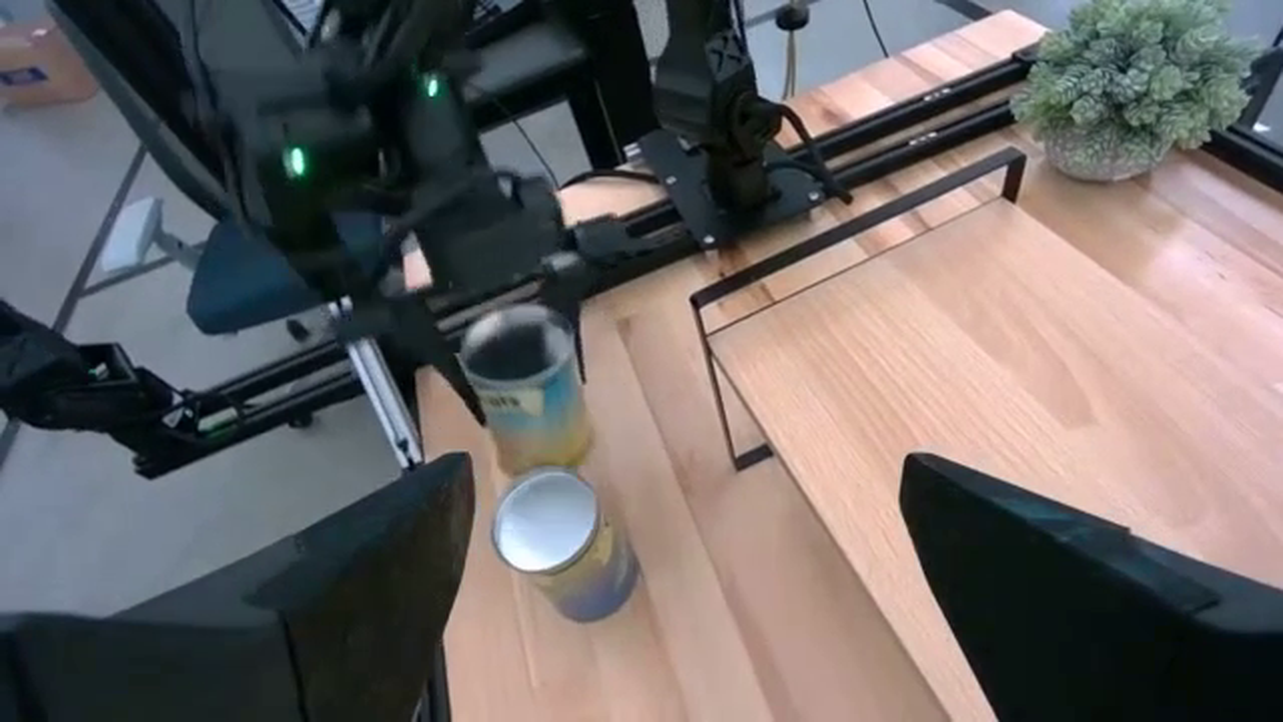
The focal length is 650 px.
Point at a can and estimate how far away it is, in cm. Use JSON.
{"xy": [558, 542], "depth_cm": 37.3}
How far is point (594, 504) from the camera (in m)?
0.382
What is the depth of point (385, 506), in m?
0.083
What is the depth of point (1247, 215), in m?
0.504
